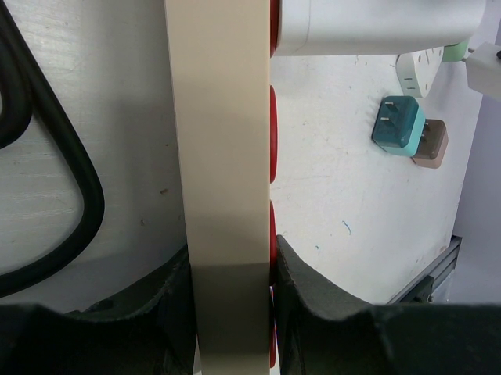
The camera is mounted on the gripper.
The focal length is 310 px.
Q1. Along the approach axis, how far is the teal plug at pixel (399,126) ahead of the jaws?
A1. 4.8 inches

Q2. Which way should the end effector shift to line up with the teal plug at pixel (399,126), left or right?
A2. right

